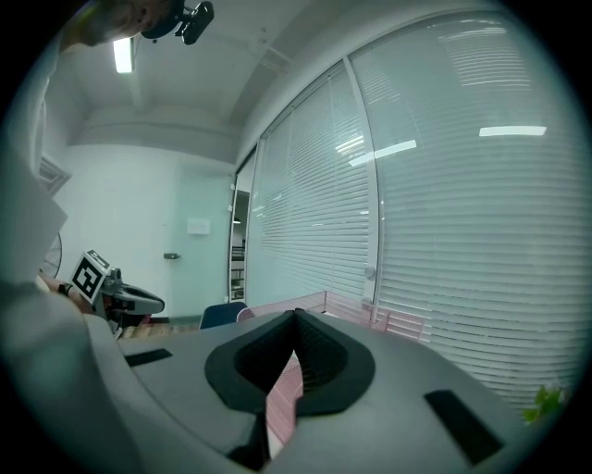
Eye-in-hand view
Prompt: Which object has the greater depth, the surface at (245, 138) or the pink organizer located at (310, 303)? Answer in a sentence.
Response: The surface at (245, 138), it's more distant.

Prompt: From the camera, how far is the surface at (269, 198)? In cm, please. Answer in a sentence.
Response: I'd say 102.4 centimeters.

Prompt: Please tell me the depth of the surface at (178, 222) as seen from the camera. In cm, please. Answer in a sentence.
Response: I'd estimate 153.2 centimeters.

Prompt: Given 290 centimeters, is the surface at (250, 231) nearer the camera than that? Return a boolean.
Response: true

